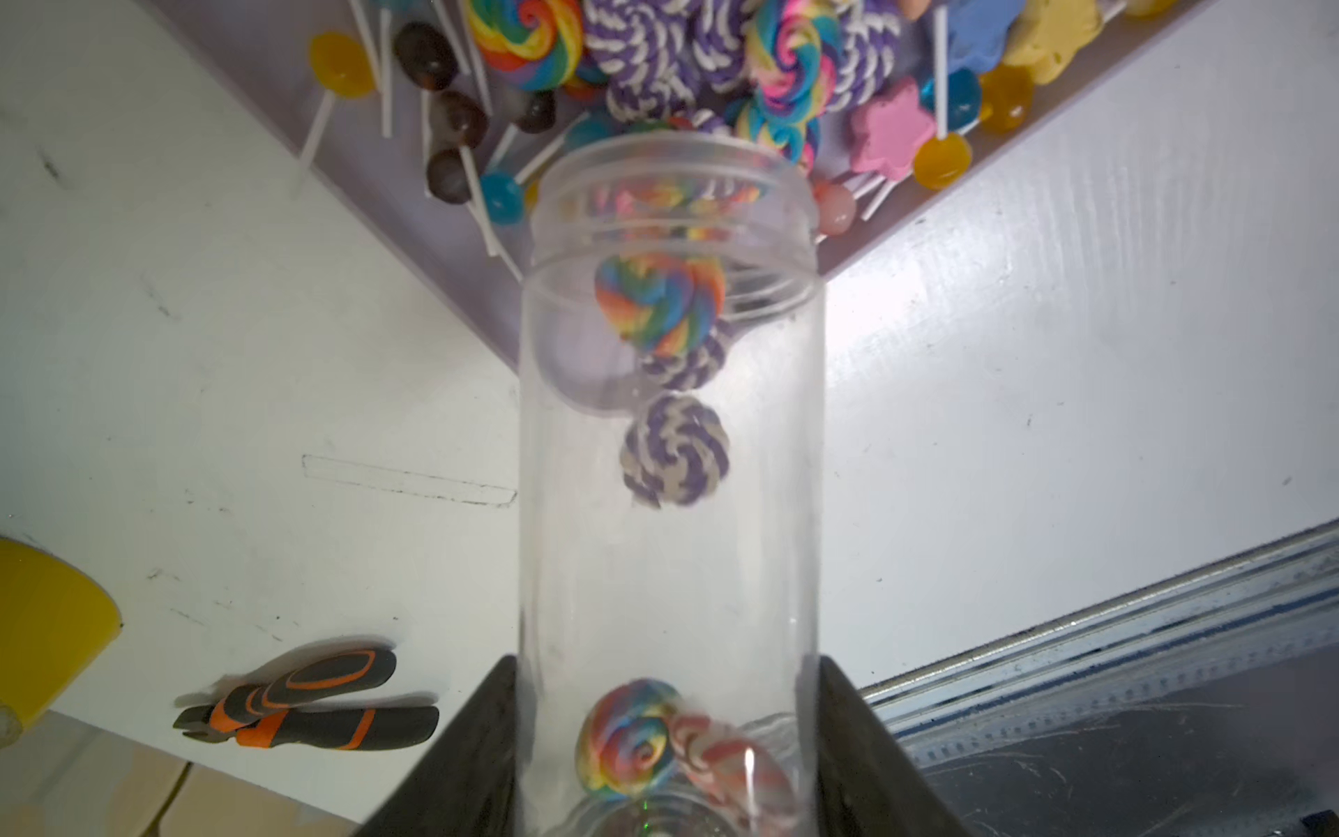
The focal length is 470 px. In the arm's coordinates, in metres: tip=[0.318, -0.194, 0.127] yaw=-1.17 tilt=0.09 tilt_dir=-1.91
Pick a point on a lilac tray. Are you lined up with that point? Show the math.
Lilac tray: at (248, 39)
Where the gripper would land: (648, 398)
Offset right in the image ≈ -0.106 m
Offset up in the image ≈ 0.112 m
Image right, in the arm's axes = (cos(yaw), sin(yaw)) = (cos(-1.17), sin(-1.17)) = (0.390, -0.921)
Image up, in the arm's axes = (-sin(yaw), cos(yaw)) = (0.921, 0.390)
Move = offset right × image right + offset up × image up = -0.106 × (0.390, -0.921) + 0.112 × (0.921, 0.390) = (0.062, 0.141) m
Goal = tip + move = (0.318, -0.194) + (0.062, 0.141) = (0.380, -0.053) m
Distance to move = √(0.062² + 0.141²) = 0.154 m
Lined up (within 0.02 m)? 0.154 ≥ 0.02, so no
